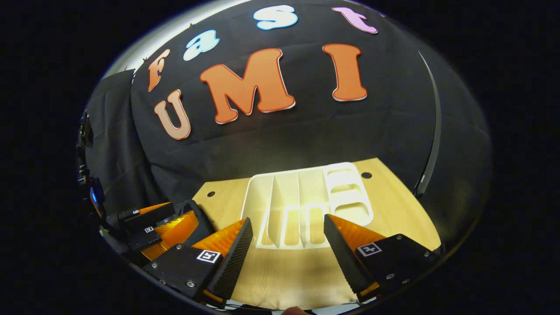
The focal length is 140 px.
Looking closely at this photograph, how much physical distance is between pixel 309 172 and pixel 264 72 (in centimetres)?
42.3

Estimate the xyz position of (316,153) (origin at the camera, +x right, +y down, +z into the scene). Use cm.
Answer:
(15.8, -4.1, 61.1)

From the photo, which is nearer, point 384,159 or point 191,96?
point 191,96

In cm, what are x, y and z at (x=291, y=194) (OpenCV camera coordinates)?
(3.7, 12.9, 47.8)

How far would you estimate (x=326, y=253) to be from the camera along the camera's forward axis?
311 millimetres

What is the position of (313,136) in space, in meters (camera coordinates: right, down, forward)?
(0.133, -0.115, 0.560)

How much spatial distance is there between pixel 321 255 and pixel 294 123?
535mm

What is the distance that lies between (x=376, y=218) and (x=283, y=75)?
659 mm

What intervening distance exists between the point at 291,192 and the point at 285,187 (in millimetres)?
36

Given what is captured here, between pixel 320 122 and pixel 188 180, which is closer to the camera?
pixel 320 122

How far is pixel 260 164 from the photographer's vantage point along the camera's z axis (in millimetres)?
680

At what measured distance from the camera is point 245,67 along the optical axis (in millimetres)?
390

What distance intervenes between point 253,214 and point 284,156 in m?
0.324

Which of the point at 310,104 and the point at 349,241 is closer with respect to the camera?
the point at 349,241

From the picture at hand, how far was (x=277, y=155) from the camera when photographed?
634mm

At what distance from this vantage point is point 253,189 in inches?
18.01

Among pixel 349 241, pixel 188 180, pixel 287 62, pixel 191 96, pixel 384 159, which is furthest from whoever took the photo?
pixel 188 180

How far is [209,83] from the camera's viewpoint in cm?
43.5

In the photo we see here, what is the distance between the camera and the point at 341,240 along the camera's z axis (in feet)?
0.324

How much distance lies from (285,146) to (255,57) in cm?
43.5

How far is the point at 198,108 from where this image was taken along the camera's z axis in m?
0.509

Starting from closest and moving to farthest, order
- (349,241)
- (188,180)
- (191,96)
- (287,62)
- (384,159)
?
(349,241) < (287,62) < (191,96) < (384,159) < (188,180)

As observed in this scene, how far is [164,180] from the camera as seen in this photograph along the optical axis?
0.803m
